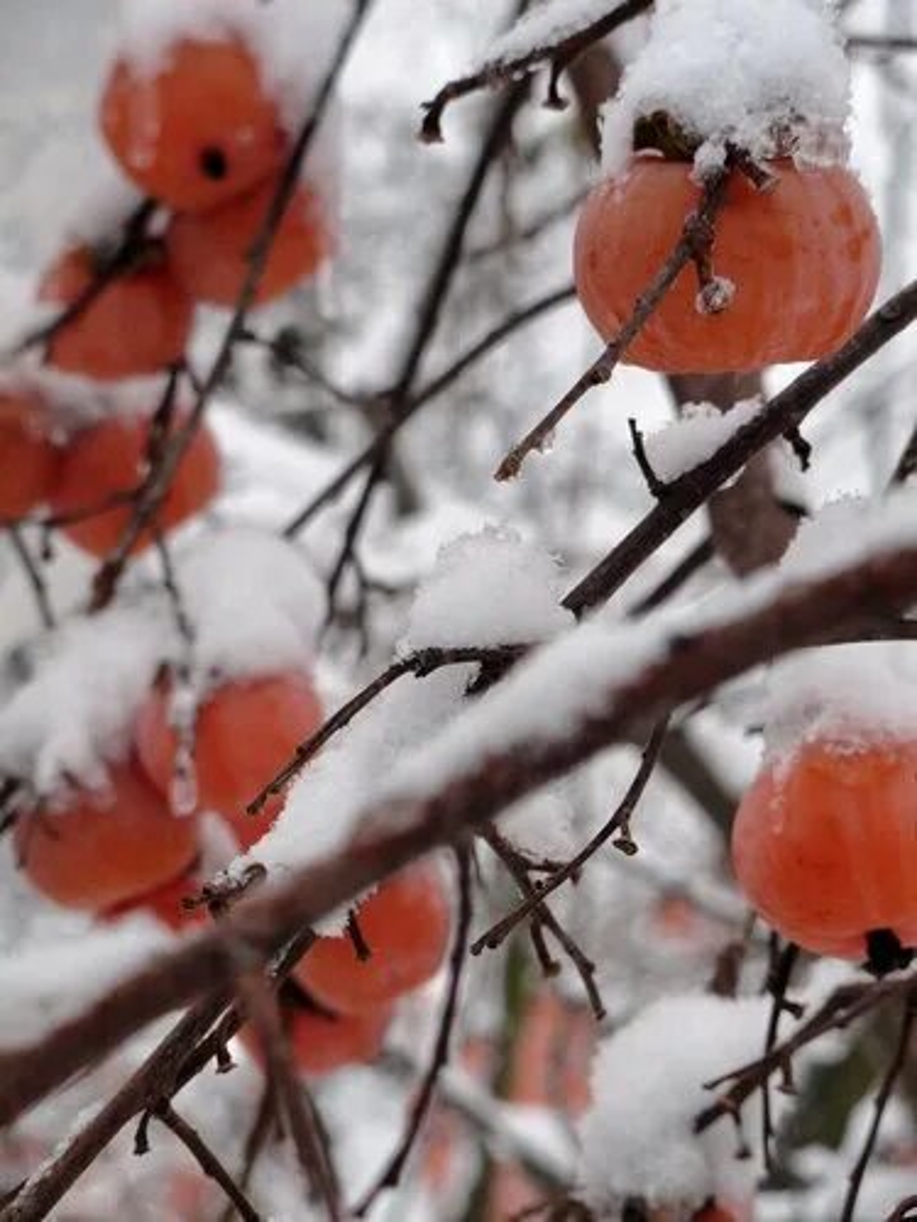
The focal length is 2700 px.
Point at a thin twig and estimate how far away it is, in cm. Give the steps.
Position in the image: (438, 1037)
Endpoints: (365, 1213), (468, 851)
Size in pixels = √((468 − 365)² + (1213 − 851)²) = 376 px
True size ≈ 10.8 cm
Depth = focal length × true size / size in pixels = 2700 × 10.8 / 376 = 77.6 cm
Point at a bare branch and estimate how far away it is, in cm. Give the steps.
Position in the image: (634, 323)
Endpoints: (502, 480), (729, 172)
Size in pixels = √((729 − 502)² + (480 − 172)²) = 383 px
True size ≈ 7.8 cm
Depth = focal length × true size / size in pixels = 2700 × 7.8 / 383 = 55.0 cm
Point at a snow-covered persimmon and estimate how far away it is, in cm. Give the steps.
Position in the image: (754, 250)
Endpoints: (575, 265), (879, 267)
Size in pixels = √((879 − 575)² + (267 − 265)²) = 304 px
True size ≈ 6.6 cm
Depth = focal length × true size / size in pixels = 2700 × 6.6 / 304 = 58.6 cm
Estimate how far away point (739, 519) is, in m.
0.824
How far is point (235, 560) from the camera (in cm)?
92.7
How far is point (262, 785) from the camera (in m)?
0.803
